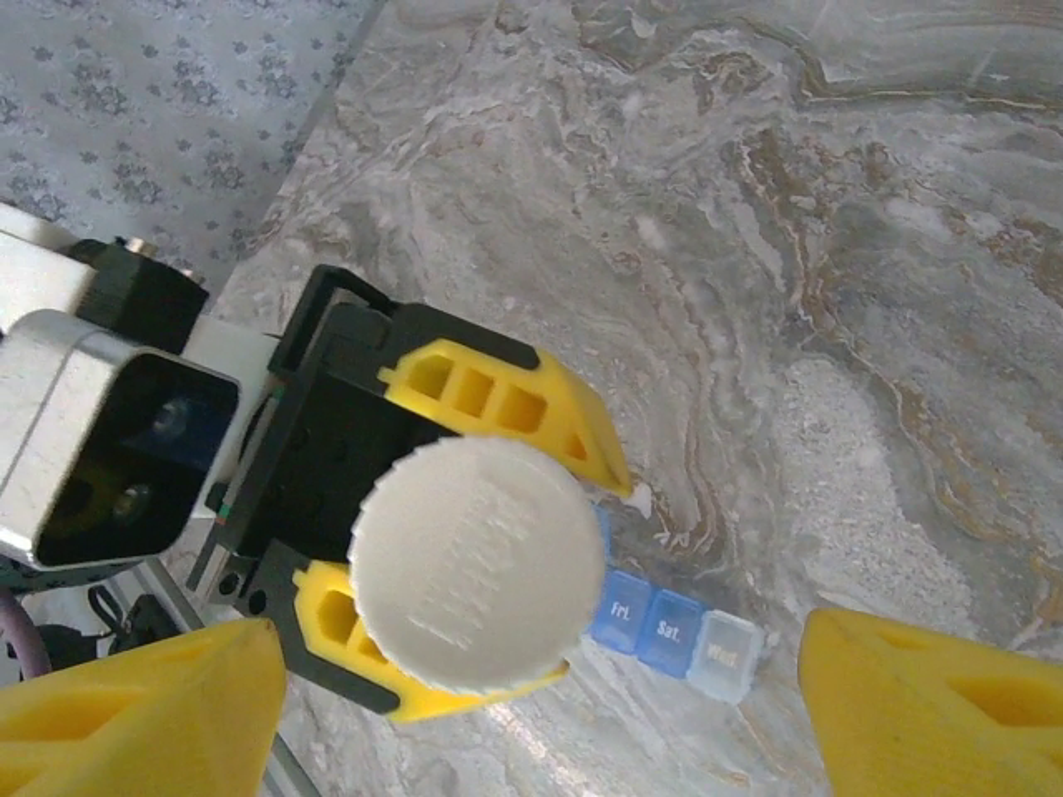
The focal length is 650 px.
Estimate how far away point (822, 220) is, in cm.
37.9
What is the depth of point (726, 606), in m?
0.347
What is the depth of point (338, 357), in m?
0.166
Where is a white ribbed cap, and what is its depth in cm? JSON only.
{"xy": [477, 552], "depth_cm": 10.2}
